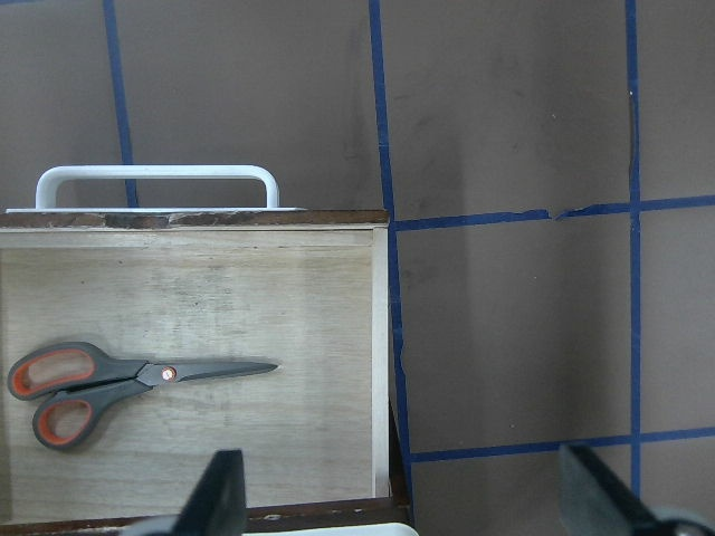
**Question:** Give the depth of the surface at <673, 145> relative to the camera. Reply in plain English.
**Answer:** Measured from the camera, the surface at <673, 145> is 498 millimetres away.

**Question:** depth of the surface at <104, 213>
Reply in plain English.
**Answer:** The camera sees the surface at <104, 213> at a depth of 335 millimetres.

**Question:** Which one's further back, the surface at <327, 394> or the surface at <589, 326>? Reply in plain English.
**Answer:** Of the surface at <327, 394> and the surface at <589, 326>, the one sitting further away is the surface at <589, 326>.

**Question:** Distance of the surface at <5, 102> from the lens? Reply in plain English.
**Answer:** As far as I can tell, the surface at <5, 102> is 483 millimetres from the camera.

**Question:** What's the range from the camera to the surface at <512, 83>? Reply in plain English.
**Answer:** From the viewpoint of this photo, the surface at <512, 83> is 489 millimetres away.

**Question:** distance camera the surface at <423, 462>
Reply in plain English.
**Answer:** The surface at <423, 462> lies at roughly 534 millimetres from the camera.

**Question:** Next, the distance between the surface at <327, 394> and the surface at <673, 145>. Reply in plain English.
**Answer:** The vector from the surface at <327, 394> to the surface at <673, 145> has a length of 405 millimetres.

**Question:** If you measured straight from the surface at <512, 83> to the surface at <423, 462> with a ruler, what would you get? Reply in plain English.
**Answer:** The 3D distance between the surface at <512, 83> and the surface at <423, 462> comes to 388 millimetres.

